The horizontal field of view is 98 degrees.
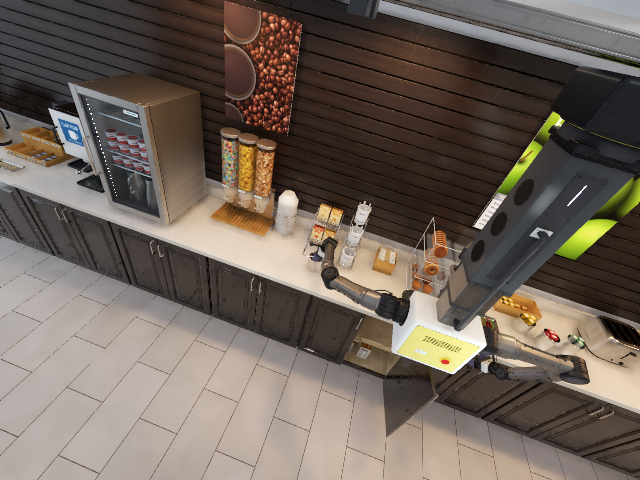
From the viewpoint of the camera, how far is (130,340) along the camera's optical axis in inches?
89.87

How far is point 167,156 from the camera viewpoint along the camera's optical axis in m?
1.814

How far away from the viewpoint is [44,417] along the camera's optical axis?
1.814m

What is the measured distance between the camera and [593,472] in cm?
224.5

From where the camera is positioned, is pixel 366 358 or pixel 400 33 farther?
pixel 366 358

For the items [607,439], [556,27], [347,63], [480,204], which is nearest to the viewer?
[556,27]

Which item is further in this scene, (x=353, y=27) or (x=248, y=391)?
(x=248, y=391)

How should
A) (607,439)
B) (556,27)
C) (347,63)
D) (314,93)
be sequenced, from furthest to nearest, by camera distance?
(607,439), (314,93), (347,63), (556,27)

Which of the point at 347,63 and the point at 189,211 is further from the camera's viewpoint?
the point at 189,211

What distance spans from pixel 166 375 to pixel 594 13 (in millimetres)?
2893

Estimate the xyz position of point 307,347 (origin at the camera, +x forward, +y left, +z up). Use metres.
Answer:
(2.384, 0.107, -0.923)

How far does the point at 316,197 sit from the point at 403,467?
2.085 metres

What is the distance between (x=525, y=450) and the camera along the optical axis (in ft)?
7.432

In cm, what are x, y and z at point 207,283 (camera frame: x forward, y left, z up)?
(221.5, 89.8, -34.7)

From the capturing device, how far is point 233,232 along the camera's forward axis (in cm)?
216.5

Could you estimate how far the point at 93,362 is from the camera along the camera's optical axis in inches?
83.02

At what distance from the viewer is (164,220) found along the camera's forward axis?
2.014 meters

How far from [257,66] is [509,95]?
1449mm

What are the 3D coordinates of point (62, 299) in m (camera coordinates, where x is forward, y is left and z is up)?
(2.424, 2.249, -0.520)

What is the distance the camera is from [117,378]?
2062 mm

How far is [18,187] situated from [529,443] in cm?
454.2

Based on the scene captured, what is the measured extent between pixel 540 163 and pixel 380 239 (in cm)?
150.8

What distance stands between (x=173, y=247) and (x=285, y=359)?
51.78 inches
